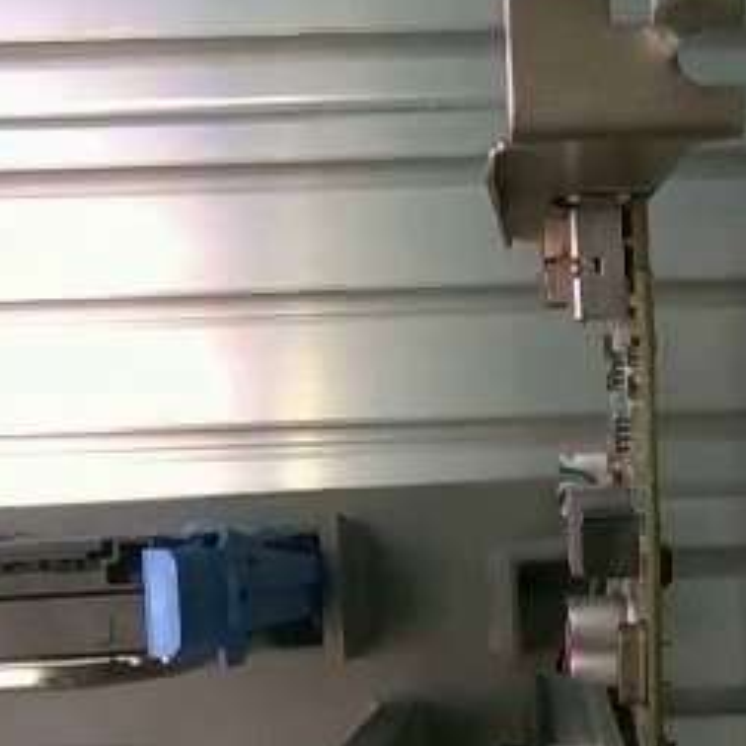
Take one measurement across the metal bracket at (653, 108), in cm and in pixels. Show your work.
Actual size: about 2.6 cm
Opposite edges: (510, 108), (744, 108)
Size in pixels = 744 - 510 = 234 px
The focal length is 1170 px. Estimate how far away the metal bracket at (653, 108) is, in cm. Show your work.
Depth = focal length * actual size / size in pixels = 1170 * 2.6 / 234 = 13.0 cm
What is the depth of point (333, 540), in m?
0.297
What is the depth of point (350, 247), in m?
0.346
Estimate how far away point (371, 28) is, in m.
0.353
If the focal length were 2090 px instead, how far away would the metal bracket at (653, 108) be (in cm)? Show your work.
Depth = focal length * actual size / size in pixels = 2090 * 2.6 / 234 = 23.2 cm
